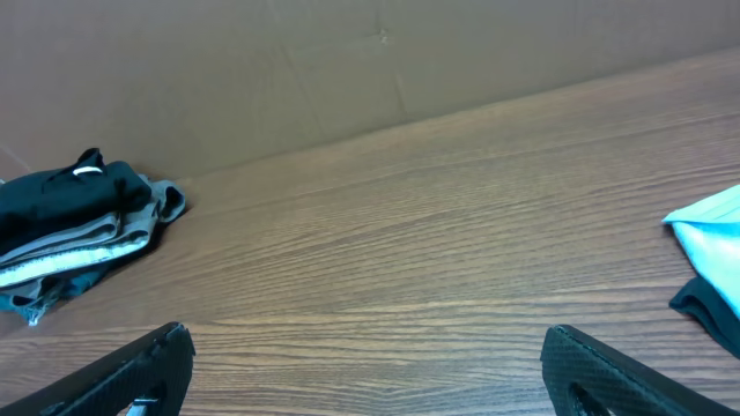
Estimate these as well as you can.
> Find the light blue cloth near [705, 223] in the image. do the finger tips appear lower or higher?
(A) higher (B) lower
B
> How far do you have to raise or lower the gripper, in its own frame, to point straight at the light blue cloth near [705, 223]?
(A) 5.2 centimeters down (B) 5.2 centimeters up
A
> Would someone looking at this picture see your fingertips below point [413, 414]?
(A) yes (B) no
B
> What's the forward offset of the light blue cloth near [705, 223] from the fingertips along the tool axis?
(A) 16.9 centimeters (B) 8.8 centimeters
A
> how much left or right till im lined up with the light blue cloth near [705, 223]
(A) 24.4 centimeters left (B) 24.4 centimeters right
B
